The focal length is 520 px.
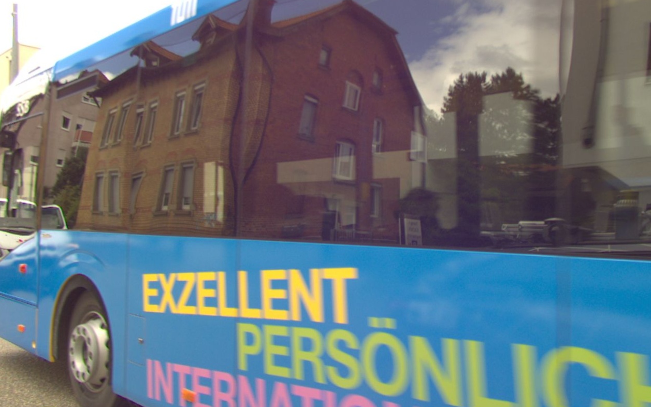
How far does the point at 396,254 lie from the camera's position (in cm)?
390

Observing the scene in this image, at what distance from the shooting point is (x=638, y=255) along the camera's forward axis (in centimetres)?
352

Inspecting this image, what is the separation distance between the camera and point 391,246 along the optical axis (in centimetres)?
393

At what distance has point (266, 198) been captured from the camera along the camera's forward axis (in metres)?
3.40

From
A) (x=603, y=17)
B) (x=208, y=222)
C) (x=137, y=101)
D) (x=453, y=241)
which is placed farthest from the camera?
(x=453, y=241)

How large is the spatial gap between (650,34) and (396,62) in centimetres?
172

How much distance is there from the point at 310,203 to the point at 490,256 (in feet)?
6.79

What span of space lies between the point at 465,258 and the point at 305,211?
6.38 ft

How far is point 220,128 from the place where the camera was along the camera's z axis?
326 centimetres

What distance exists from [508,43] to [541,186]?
0.77 meters

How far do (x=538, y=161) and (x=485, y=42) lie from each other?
1.19 metres

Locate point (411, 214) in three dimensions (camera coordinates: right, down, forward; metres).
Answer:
(0.36, 0.04, 2.13)

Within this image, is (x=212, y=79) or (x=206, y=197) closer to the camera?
(x=212, y=79)

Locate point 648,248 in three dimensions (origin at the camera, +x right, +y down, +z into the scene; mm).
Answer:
(2233, 305, 3496)

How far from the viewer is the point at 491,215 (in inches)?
160

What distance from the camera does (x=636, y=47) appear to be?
3.14 m

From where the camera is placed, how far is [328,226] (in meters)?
4.48

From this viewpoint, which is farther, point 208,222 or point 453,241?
point 453,241

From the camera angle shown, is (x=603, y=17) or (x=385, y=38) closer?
(x=385, y=38)

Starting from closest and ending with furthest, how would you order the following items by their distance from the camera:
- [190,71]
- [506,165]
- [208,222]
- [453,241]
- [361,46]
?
[506,165] → [361,46] → [208,222] → [190,71] → [453,241]

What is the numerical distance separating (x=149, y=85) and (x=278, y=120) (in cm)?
126

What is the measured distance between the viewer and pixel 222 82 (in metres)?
2.89

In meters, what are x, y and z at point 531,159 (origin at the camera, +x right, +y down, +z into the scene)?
(0.69, -0.14, 1.69)
